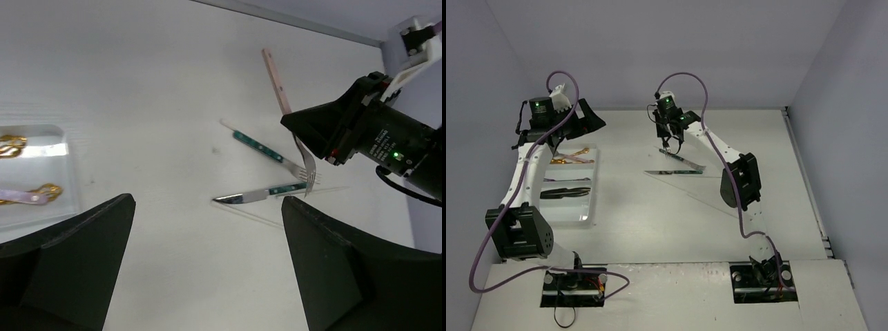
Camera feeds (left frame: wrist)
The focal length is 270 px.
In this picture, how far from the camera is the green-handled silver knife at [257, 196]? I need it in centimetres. From the lens, the green-handled silver knife at [257, 196] is about 48.2 centimetres away.
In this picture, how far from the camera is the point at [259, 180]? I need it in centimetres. From the lens, the point at [259, 180] is about 48.7 centimetres away.
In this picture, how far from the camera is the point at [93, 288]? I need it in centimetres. From the lens, the point at [93, 288] is about 10.3 centimetres away.
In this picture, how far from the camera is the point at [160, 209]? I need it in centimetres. From the lens, the point at [160, 209] is about 38.6 centimetres away.
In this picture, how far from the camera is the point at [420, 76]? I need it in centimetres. From the lens, the point at [420, 76] is about 74.8 centimetres away.
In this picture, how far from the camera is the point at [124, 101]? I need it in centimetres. From the lens, the point at [124, 101] is about 37.3 centimetres away.
